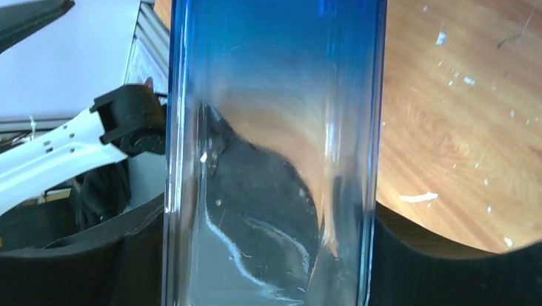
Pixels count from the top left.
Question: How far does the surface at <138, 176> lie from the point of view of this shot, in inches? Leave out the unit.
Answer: 29.3

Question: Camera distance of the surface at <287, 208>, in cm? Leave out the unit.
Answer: 8.4

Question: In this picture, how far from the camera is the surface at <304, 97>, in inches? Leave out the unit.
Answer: 3.3

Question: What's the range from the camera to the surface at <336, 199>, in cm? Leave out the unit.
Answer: 8.5

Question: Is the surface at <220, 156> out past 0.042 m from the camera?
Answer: yes

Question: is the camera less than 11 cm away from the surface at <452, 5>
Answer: no

